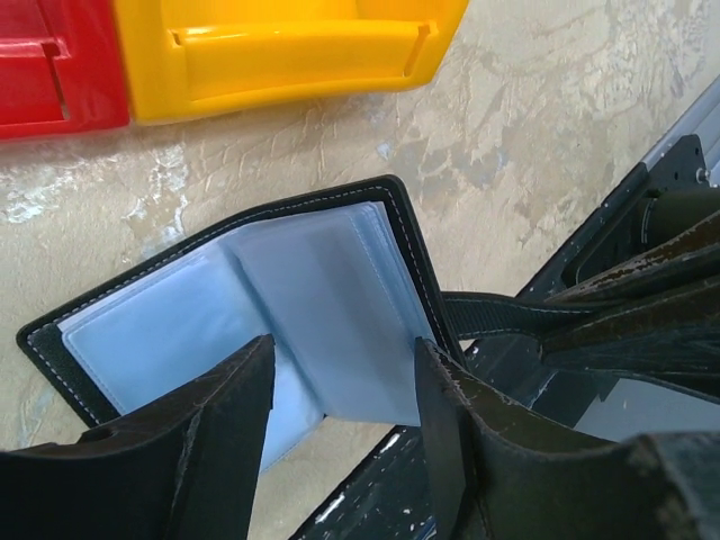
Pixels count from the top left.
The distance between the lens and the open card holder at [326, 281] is fifteen centimetres.
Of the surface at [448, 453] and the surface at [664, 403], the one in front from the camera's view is the surface at [448, 453].
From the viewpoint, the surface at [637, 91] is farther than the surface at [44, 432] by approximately eighteen centimetres.
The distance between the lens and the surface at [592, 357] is twelve centimetres.
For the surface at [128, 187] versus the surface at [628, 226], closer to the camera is the surface at [128, 187].
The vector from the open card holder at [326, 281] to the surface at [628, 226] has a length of twenty-seven centimetres.
